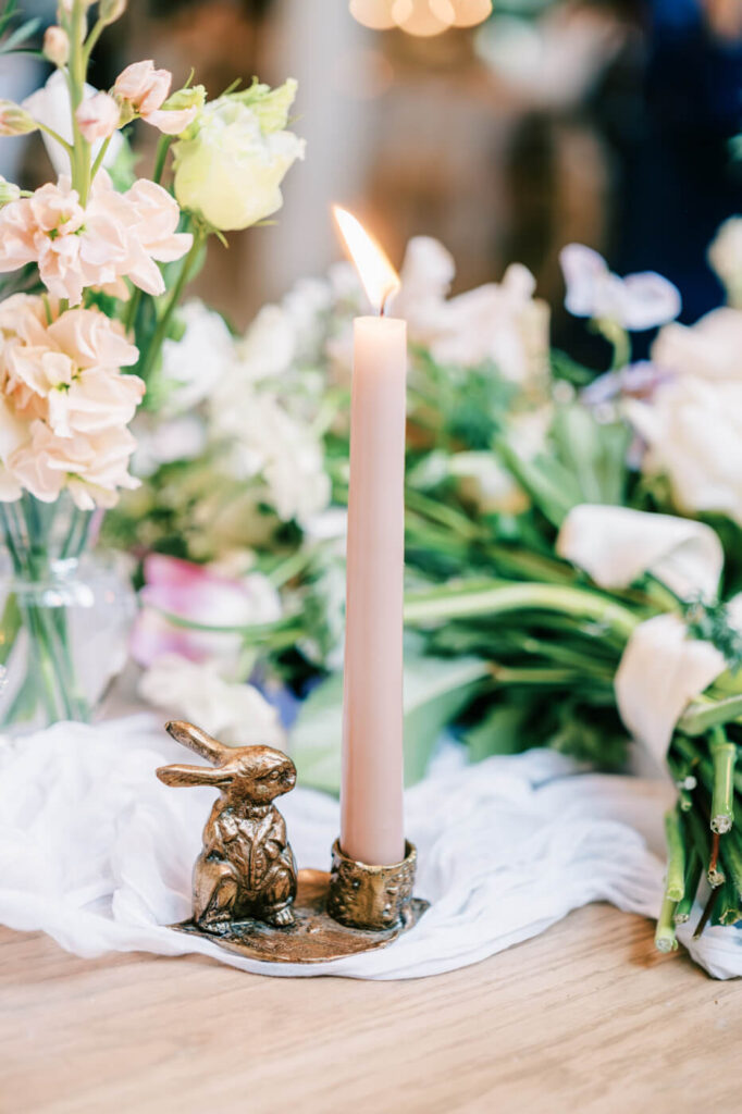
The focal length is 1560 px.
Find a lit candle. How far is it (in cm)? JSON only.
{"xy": [374, 569], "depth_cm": 54.1}
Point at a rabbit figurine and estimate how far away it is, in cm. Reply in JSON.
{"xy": [239, 832], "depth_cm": 55.0}
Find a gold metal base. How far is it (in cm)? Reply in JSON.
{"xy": [307, 930], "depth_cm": 56.0}
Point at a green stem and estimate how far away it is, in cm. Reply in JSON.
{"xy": [518, 601], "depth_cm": 73.3}
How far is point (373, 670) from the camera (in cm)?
54.7
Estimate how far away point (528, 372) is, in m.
0.980
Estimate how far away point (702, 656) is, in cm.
63.7
